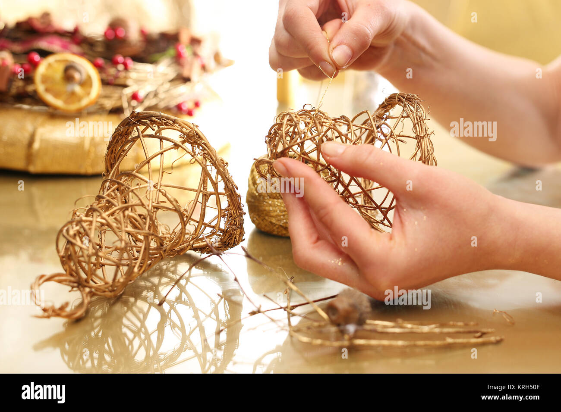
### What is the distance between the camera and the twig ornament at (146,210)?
47.2 centimeters

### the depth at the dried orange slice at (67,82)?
68.8 centimeters

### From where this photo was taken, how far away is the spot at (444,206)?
38.2 centimeters

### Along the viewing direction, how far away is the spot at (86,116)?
70.6 centimeters

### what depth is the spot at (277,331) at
40.3 centimeters

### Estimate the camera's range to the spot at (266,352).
38.5 centimeters

